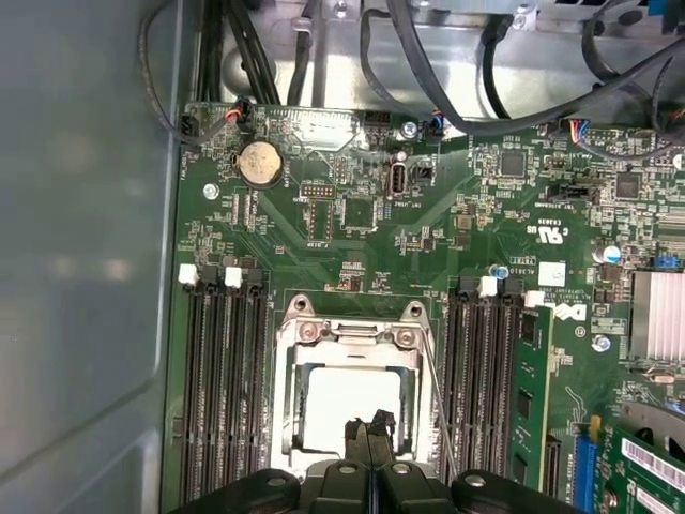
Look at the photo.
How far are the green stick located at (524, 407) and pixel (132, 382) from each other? The distance is about 6.8 in.
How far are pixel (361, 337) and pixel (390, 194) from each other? The distance is about 2.8 in.
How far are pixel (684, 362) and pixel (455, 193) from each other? The distance is about 5.5 in.
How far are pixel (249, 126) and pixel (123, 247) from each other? The distance is about 3.2 in.
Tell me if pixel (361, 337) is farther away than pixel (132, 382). yes
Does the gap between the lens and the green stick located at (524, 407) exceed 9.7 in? no
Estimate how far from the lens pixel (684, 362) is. Pixel (684, 362) sits about 8.1 in away.
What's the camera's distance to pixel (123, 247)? 6.4 in, roughly.
